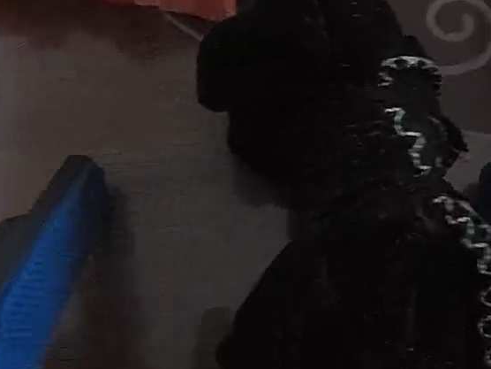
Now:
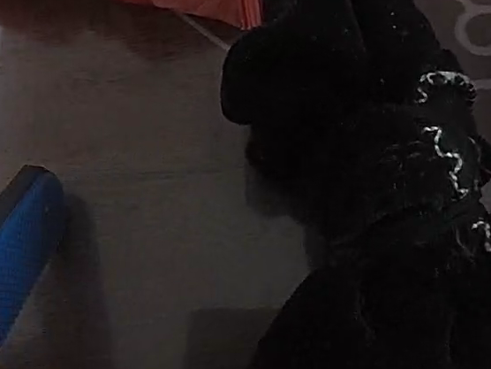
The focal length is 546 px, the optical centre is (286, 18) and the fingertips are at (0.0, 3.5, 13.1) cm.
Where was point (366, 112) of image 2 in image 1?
[331, 95]
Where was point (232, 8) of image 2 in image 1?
[209, 4]
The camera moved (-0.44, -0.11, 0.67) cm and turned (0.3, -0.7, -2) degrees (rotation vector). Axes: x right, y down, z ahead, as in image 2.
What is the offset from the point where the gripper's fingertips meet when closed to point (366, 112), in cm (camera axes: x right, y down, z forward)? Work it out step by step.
In image 1: (331, 95)
Lens distortion: small
With the camera's turn undone = (331, 95) rotated by (-0.3, 0.7, 2) degrees = (335, 100)
Shift in x = 335 - 366 = -31 px
Pixels from centre = 335 - 286 = 49 px
Depth = (focal length · move right - pixels from centre · move ahead) / shift = (546 · (-0.44) - 49 · 0.67) / (-31) = (-240.24 - 32.83) / (-31) = -273.07 / (-31) = 8.8 cm
Right of the camera = (x - centre x) · depth / focal length = (366 - 286) · 8.8 / 546 = 1.3 cm
Down from the camera = (y - centre y) · depth / focal length = (112 - 18) · 8.8 / 546 = 1.5 cm
From the fingertips = (right, down, depth) - fingertips = (1.3, 1.5, 8.8) - (0.0, 3.5, 13.1) = (1.3, -2.0, -4.3) cm
If I closed now, would that point be between the fingertips? no
